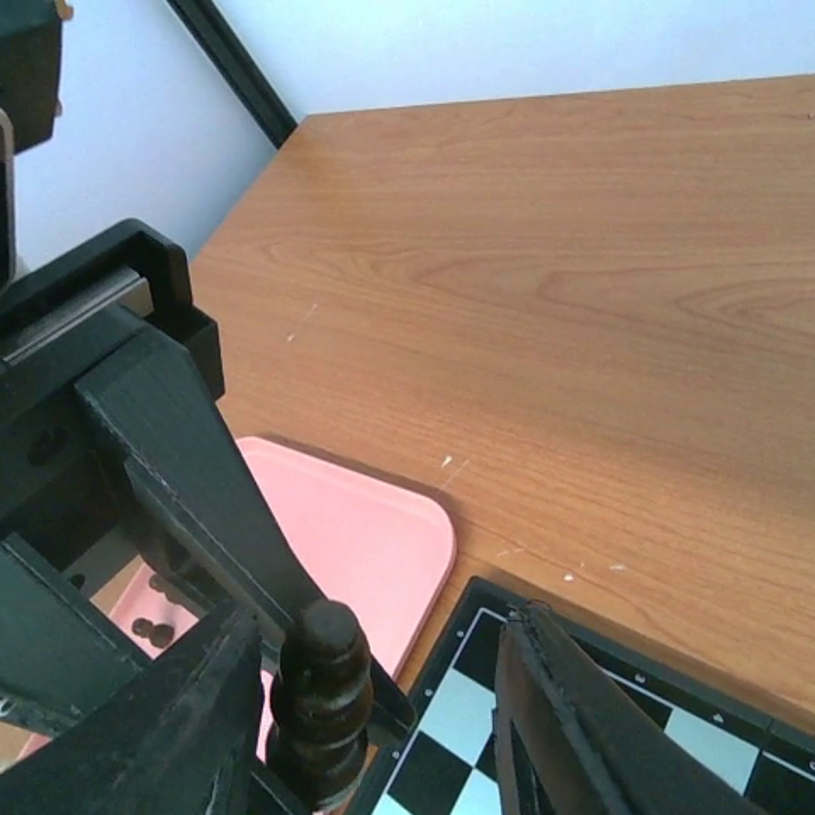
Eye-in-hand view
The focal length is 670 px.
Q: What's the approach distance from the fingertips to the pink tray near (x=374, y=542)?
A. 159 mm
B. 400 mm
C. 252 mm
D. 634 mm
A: C
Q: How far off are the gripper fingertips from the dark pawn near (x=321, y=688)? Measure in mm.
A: 12 mm
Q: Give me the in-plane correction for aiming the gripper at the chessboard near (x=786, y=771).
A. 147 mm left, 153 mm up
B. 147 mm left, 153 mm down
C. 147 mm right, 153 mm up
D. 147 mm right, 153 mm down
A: D
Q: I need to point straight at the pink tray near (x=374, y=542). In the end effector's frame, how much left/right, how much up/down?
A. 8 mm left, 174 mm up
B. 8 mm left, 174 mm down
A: B
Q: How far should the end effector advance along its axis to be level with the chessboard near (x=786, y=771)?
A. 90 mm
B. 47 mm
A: A
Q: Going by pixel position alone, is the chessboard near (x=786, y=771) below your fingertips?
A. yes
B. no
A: A
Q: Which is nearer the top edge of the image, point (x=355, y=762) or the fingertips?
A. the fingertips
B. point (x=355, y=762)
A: A
